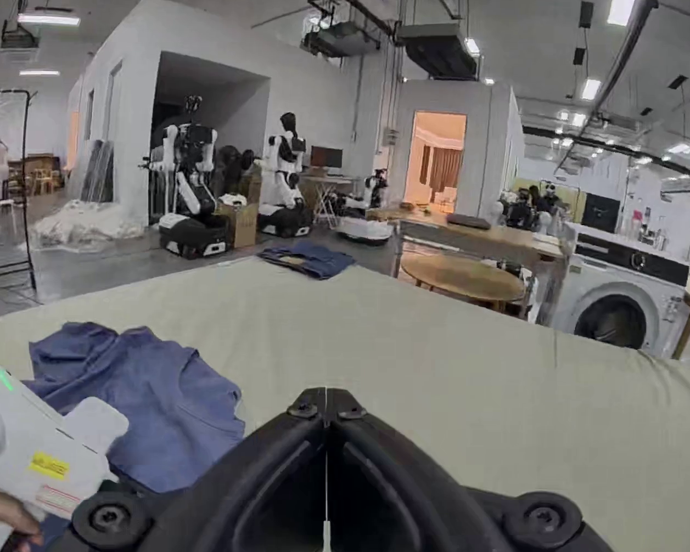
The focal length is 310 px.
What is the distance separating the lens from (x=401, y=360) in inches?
23.23

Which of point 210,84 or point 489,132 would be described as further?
point 489,132

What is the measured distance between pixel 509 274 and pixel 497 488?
5.782 ft

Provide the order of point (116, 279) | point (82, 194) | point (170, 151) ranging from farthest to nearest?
point (82, 194) → point (170, 151) → point (116, 279)

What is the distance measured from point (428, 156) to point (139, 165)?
18.461 ft

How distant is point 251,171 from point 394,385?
467.9 cm

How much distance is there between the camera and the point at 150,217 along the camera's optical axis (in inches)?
139.00

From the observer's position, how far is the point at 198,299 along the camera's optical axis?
2.244 feet

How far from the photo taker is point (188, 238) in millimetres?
2492

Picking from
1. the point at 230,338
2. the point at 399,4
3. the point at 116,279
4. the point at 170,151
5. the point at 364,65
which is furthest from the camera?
the point at 364,65

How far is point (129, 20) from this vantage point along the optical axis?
8.015 feet

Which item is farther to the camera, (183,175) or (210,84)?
(210,84)

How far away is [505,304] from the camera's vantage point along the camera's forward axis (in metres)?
1.455

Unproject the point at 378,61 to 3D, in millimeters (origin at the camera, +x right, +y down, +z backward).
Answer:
(729, -4241, -5209)

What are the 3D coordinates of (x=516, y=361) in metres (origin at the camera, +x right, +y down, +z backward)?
(0.385, 0.195, -0.623)

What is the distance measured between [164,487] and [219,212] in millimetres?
2940

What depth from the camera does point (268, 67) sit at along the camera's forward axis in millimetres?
4118

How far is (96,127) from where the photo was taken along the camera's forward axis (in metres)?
3.388

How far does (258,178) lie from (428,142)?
3.854m

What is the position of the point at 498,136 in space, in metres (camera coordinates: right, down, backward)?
(2.965, -2.588, -5.117)

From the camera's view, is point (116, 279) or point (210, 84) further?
point (210, 84)

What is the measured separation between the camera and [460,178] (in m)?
5.711

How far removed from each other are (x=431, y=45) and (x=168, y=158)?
4.424 metres
